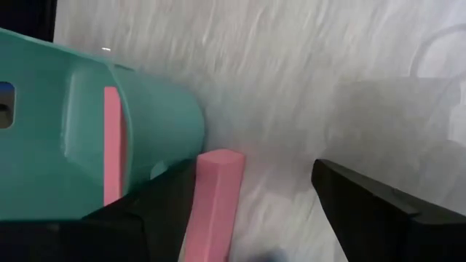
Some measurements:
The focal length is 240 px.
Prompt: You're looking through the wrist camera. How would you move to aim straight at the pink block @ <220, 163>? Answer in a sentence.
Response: Correction is 1.6 centimeters to the left and 0.5 centimeters up.

